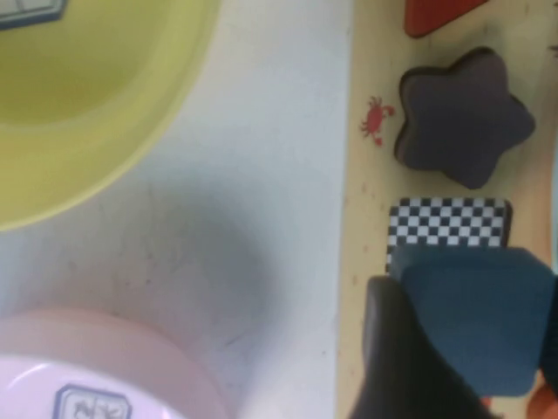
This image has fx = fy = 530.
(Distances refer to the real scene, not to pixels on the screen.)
Please determine how far apart pixel <97, 114> and pixel <367, 188> are.
~0.079 m
Say whether pixel <350, 40> is located less than 0.071 m from the camera that shot this. Write 1 for yes and 0 for no.
0
How far is the dark star from me, looking through this camera?
~0.141 m
